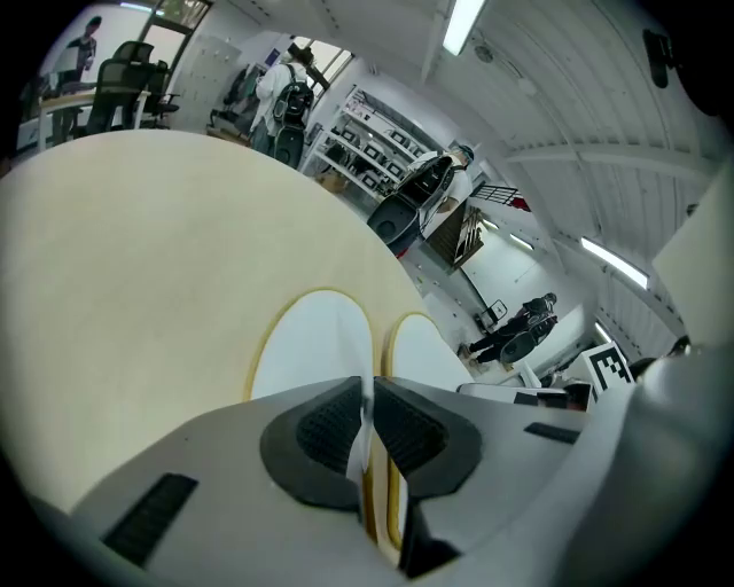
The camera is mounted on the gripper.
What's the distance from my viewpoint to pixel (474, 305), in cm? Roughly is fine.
430 cm.

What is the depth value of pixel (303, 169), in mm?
2439 mm.

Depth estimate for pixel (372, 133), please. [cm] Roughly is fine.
219 cm.

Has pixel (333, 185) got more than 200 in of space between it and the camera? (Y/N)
N.

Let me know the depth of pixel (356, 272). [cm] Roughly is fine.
33 cm.

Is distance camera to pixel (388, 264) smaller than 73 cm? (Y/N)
Y.

